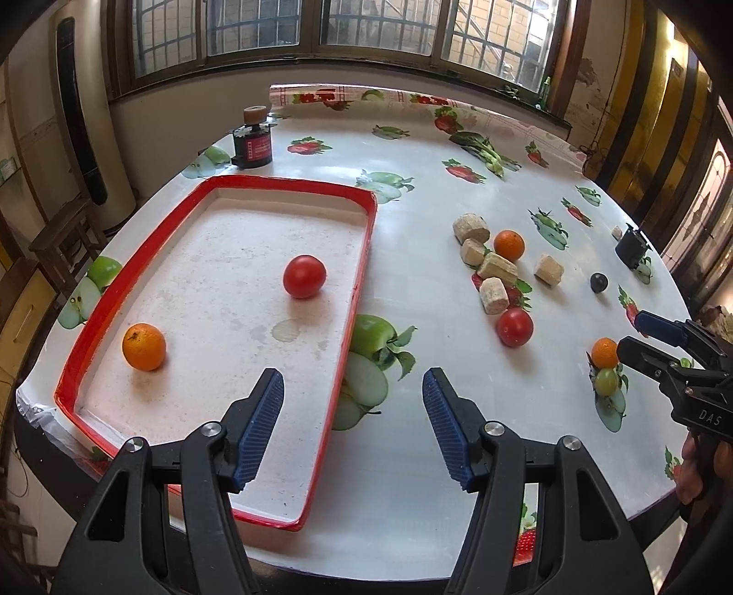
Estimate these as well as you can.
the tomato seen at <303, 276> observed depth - 0.205 meters.
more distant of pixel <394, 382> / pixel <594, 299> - Pixel <594, 299>.
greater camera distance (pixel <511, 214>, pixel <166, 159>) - Pixel <166, 159>.
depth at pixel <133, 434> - 0.135 meters.
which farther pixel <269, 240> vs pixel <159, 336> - Pixel <269, 240>.
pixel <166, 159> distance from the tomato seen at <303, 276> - 1.916 meters.
